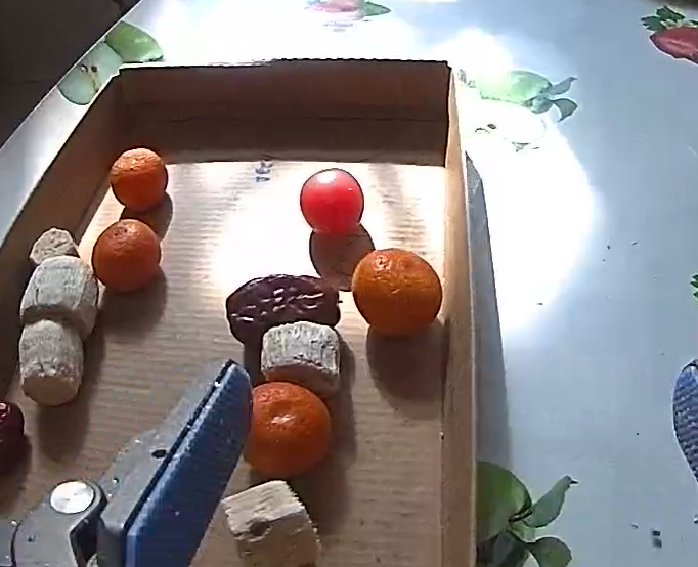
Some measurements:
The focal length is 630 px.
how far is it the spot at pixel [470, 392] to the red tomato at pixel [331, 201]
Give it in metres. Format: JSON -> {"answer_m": 0.114}
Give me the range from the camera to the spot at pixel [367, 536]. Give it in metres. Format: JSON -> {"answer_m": 0.204}
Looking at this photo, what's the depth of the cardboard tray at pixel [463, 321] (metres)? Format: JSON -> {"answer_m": 0.224}
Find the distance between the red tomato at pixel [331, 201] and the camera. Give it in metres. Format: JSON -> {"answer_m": 0.274}
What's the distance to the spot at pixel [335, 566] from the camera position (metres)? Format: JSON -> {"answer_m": 0.199}
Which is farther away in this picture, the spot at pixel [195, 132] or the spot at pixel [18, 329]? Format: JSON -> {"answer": "spot at pixel [195, 132]"}
